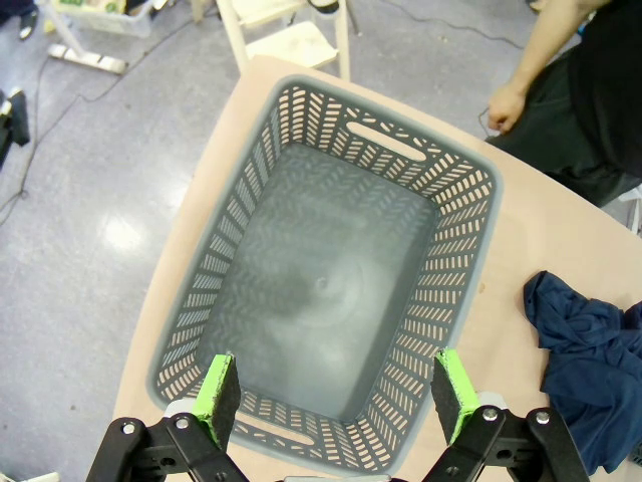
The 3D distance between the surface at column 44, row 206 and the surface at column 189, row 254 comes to 128.7 centimeters.
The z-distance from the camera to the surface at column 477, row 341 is 41.3 centimeters.
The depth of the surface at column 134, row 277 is 120.1 centimeters.
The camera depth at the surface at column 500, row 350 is 41.5 centimeters.
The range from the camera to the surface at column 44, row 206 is 118.7 centimeters.
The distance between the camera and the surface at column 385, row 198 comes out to 41.6 centimeters.
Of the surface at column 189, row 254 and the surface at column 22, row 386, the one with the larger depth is the surface at column 22, row 386.
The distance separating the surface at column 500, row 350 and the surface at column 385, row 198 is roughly 24.5 centimeters.
